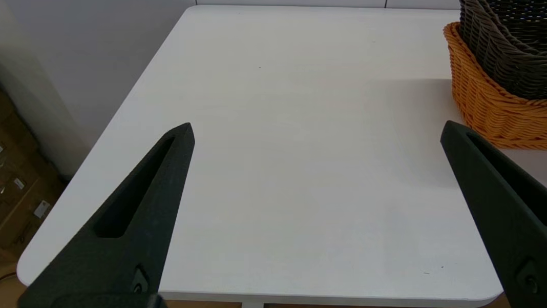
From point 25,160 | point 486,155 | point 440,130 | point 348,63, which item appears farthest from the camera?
point 25,160

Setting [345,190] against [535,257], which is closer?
[535,257]

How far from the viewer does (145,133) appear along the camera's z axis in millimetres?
416

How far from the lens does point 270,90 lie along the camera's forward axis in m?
0.474

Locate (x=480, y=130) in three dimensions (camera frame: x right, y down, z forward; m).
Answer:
(0.246, -0.027, 0.372)

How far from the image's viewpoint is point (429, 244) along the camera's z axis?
301 millimetres

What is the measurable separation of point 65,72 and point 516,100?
36.19 inches

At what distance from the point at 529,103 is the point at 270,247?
295 millimetres

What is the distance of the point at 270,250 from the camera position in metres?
0.303

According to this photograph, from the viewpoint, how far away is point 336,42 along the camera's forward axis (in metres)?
0.570

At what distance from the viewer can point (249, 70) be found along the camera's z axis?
51.1 centimetres

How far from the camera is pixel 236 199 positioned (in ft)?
1.129

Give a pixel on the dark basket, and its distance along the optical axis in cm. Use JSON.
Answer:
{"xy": [539, 34], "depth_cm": 44.0}

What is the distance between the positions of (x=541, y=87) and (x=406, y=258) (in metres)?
0.225

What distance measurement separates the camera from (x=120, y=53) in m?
0.778

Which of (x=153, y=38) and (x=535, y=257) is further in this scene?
(x=153, y=38)

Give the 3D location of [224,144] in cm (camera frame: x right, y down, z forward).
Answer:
(-5.8, -1.1, 40.0)

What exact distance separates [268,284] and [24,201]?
1.049 m
